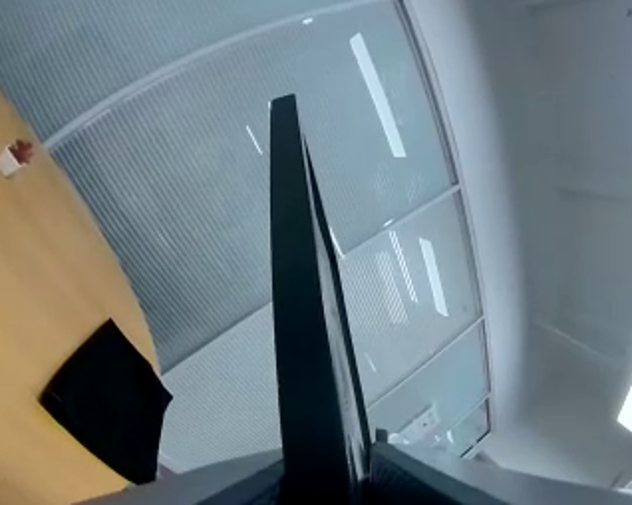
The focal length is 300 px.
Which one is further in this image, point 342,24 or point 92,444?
point 342,24

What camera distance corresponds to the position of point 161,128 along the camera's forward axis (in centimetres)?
115.0

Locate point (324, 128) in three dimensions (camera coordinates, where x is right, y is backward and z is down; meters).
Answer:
(0.036, -1.396, -0.587)

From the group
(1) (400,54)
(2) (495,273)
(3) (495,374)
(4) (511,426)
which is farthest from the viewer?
(4) (511,426)

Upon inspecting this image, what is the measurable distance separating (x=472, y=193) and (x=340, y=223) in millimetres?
940

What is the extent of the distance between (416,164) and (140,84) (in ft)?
4.486

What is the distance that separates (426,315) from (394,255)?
0.543 m

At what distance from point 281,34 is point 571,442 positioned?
4585 millimetres

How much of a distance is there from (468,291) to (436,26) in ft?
5.615

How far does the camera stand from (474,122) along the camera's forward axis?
1682 mm

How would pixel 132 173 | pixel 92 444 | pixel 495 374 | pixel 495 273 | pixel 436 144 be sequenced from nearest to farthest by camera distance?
pixel 92 444
pixel 132 173
pixel 436 144
pixel 495 273
pixel 495 374

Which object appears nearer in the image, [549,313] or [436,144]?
[436,144]

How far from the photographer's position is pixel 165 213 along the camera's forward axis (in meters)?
1.230

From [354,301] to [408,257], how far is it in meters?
0.420

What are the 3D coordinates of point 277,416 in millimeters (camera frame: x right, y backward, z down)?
(-254, -1667, 996)

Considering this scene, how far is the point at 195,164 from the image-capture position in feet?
4.044

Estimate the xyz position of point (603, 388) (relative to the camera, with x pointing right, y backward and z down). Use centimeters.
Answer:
(276.0, -195.6, 121.8)

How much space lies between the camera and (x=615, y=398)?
1.849 m

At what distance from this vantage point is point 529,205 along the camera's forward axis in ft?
6.640

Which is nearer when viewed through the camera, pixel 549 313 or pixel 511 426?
pixel 549 313

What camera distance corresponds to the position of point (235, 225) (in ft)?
4.431

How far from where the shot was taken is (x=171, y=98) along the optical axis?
1.137 m

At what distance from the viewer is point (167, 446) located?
1.459m
